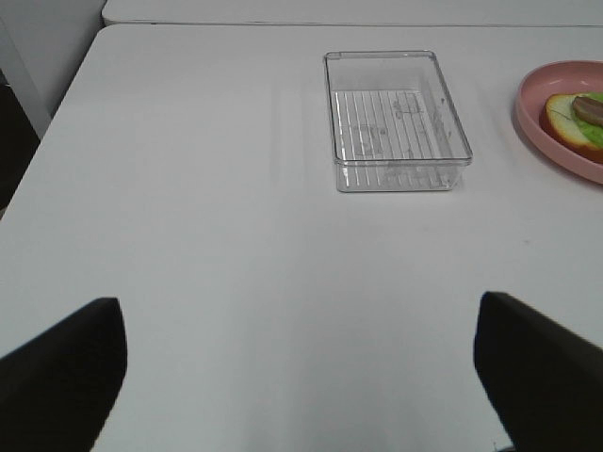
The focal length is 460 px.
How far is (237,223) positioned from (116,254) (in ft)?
0.370

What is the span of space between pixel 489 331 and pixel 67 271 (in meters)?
0.391

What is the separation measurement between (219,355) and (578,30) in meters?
0.684

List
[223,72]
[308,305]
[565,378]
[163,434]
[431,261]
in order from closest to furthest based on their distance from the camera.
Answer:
[565,378] < [163,434] < [308,305] < [431,261] < [223,72]

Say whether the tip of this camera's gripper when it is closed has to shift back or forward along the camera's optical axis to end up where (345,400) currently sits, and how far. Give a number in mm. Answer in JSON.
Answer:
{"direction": "forward", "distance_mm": 222}

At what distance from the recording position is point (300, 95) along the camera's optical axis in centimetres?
58.2

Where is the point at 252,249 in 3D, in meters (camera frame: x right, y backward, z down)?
(-0.044, -0.431, 0.041)

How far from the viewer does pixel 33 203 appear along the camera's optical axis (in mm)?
463

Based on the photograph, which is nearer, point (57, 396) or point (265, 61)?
point (57, 396)

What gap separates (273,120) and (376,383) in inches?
12.63

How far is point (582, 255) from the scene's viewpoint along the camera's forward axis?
0.431 m

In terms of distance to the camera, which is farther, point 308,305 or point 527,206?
point 527,206

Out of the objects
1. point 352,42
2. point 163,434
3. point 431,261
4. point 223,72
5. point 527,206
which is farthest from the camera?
point 352,42

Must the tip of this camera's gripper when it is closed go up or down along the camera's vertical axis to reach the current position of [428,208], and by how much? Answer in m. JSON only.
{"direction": "up", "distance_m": 0.028}

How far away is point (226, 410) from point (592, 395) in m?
0.302

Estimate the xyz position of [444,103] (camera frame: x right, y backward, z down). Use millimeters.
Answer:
(158, -511, -112)

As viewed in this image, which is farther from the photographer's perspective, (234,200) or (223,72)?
(223,72)

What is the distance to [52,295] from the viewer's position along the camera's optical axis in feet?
1.303

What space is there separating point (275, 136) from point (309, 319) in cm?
23.1

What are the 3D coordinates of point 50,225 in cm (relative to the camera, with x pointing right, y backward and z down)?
(-23.7, -44.6, 1.9)

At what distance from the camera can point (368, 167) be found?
450 mm

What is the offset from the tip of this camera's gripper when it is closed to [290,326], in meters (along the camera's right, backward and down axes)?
(-0.007, -0.260, 0.067)

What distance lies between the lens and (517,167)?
50.5 cm

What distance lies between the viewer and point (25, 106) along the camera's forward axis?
55.0cm

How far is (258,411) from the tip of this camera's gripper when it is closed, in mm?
248

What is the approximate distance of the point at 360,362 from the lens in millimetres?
362

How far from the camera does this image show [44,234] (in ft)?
1.440
